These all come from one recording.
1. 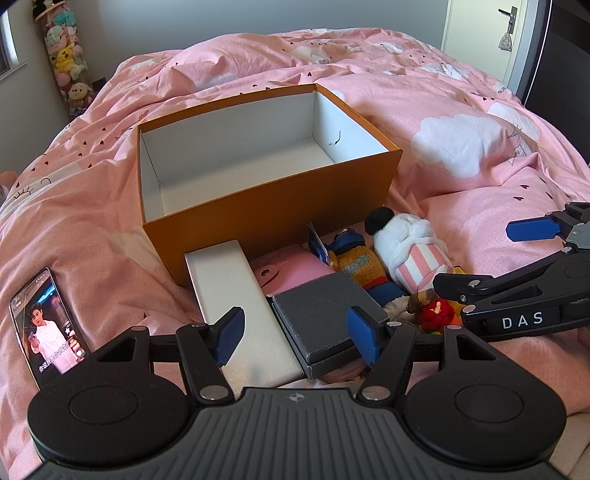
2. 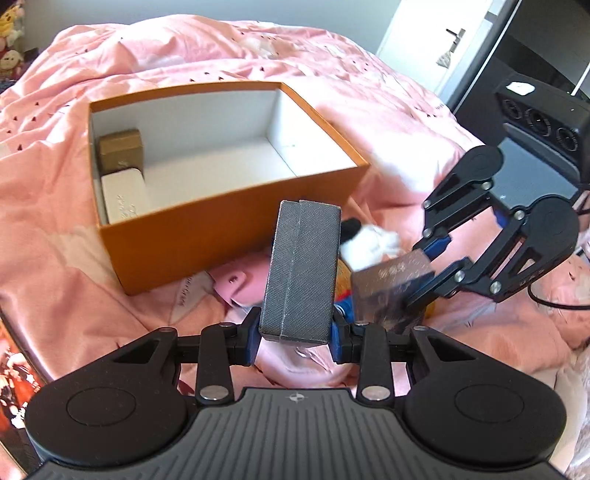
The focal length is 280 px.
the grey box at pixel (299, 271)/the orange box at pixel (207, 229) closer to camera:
The grey box.
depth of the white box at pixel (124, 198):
26.5 centimeters.
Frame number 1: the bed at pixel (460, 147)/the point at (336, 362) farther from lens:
The bed at pixel (460, 147).
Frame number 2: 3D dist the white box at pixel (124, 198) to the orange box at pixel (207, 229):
13.0 centimeters.
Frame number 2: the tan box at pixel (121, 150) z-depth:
27.3 centimeters.
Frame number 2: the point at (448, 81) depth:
167.3 centimeters.
